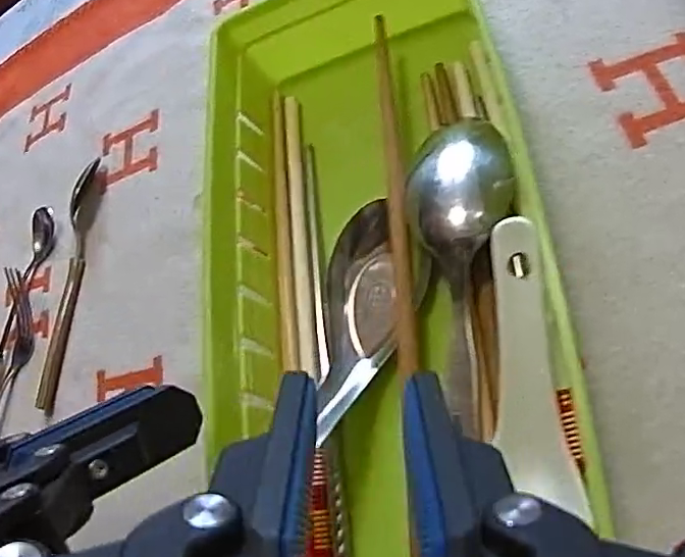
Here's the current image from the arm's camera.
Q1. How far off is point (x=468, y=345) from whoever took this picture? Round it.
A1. 20 centimetres

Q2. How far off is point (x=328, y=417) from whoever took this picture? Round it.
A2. 21 centimetres

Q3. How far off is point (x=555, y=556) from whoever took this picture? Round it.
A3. 7 centimetres

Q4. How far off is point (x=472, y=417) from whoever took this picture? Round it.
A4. 19 centimetres

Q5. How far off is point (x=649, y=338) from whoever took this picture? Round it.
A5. 18 centimetres

